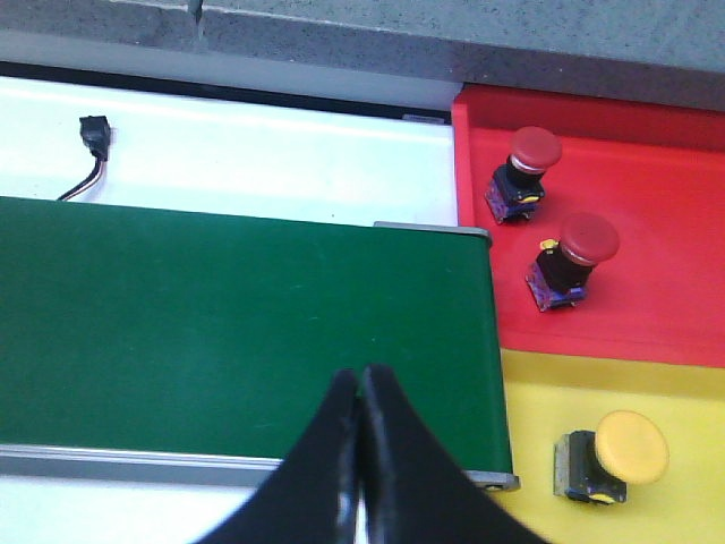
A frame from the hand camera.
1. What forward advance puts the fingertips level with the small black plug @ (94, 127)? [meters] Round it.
About 0.36 meters along the axis.
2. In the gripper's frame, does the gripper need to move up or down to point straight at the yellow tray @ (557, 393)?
The gripper should go down.
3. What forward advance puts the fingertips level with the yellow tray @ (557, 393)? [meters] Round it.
About 0.23 meters along the axis.
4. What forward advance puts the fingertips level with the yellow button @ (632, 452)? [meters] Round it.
About 0.14 meters along the axis.
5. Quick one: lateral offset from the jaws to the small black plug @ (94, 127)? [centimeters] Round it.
From here, 22 centimeters left.
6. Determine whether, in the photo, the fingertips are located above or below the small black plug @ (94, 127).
The fingertips appear below the small black plug @ (94, 127) in the photo.
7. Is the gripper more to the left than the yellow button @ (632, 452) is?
yes
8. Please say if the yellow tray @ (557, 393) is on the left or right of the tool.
The yellow tray @ (557, 393)? right.
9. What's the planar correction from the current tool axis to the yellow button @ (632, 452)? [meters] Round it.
Move 0.14 meters right and 0.12 meters down.
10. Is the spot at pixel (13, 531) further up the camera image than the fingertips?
No.
